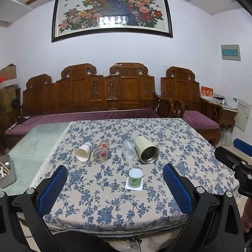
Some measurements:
**Question:** How far is the table at column 193, row 147 from me, looking through this camera?
**Answer:** ~61.4cm

**Question:** How far off is the spot at column 64, row 72 from whoever took this picture?
**Answer:** ~141.6cm

**Question:** What distance is there between the paper cup at column 82, row 152 and the spot at column 117, row 133?
**Answer:** ~30.7cm

**Question:** Let me know the depth of the paper cup at column 82, row 152.
**Answer:** ~49.9cm

**Question:** please estimate depth for the spot at column 69, row 53
**Answer:** ~133.8cm

**Question:** Estimate depth: the white coaster at column 141, row 188.
**Answer:** ~39.0cm

**Question:** I want to know how far the green cup at column 135, row 176 is from the camera.
**Answer:** ~37.2cm

**Question:** the spot at column 135, row 207 further than 70cm from cam
Yes or no?
**Answer:** No

